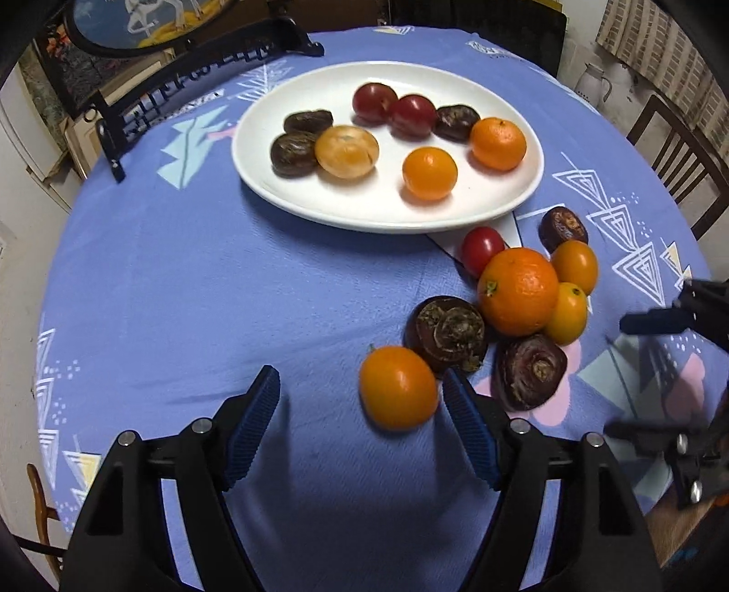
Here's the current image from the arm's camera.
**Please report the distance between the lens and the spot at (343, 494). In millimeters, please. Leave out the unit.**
116

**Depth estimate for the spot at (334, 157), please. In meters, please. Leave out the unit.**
0.163

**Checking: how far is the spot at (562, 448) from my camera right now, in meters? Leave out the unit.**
0.062

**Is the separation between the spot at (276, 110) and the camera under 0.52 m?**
yes

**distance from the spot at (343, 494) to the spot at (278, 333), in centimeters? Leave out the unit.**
9.5

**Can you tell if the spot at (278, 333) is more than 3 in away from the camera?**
yes

